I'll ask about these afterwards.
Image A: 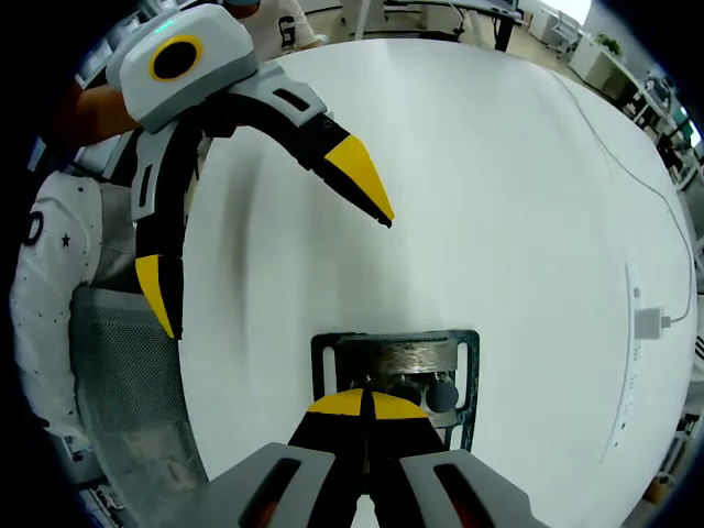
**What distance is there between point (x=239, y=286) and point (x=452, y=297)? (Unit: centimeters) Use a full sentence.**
Measured point to point, point (x=239, y=286) and point (x=452, y=297) are 19.7 centimetres apart.

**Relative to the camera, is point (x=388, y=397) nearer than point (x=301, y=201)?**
Yes

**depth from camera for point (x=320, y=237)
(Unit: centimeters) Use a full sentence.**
Point (x=320, y=237) sits 20.3 centimetres from the camera.

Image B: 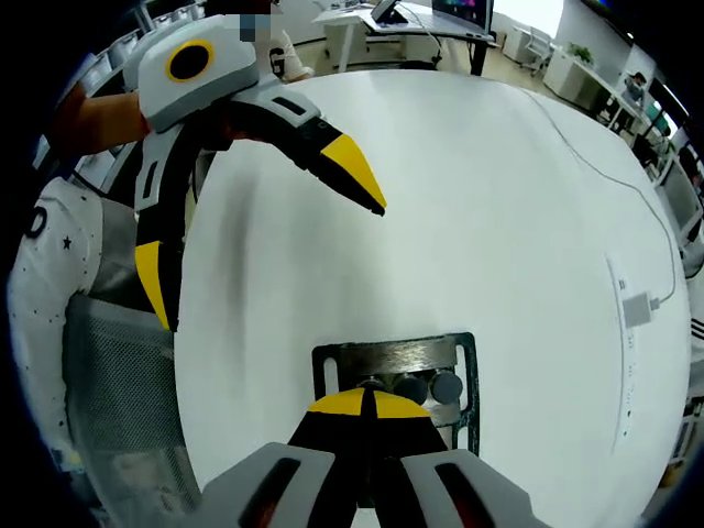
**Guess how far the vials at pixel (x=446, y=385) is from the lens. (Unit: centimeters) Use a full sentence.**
The vials at pixel (x=446, y=385) lies at roughly 11.8 centimetres from the camera.

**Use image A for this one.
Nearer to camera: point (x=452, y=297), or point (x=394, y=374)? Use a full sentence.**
From the camera's viewpoint, the closer of point (x=452, y=297) and point (x=394, y=374) is point (x=394, y=374).

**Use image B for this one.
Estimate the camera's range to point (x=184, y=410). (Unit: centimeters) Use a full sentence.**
From where the picture was taken, point (x=184, y=410) is about 17.8 centimetres away.

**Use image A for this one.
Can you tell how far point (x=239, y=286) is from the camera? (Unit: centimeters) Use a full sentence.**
The camera sees point (x=239, y=286) at a depth of 20.7 centimetres.

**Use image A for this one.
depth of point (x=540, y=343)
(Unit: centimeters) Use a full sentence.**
Seen from the camera, point (x=540, y=343) lies at a depth of 16.4 centimetres.

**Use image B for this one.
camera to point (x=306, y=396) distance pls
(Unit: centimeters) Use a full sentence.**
Along the camera's viewing axis, point (x=306, y=396) is 18.1 centimetres out.

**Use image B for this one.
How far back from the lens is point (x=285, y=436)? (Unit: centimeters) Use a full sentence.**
From where the picture was taken, point (x=285, y=436) is about 17.0 centimetres away.

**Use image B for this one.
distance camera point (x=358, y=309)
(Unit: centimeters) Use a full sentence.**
Point (x=358, y=309) appears at a camera distance of 20.0 centimetres.

